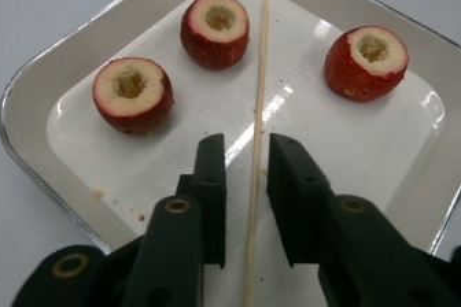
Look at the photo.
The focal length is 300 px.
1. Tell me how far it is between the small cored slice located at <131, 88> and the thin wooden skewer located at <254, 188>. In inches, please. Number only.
2.4
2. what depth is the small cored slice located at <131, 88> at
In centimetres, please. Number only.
11.7
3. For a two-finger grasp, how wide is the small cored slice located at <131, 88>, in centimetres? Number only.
2.8
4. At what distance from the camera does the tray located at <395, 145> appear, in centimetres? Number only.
12.3
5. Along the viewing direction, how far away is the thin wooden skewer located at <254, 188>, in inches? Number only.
4.4
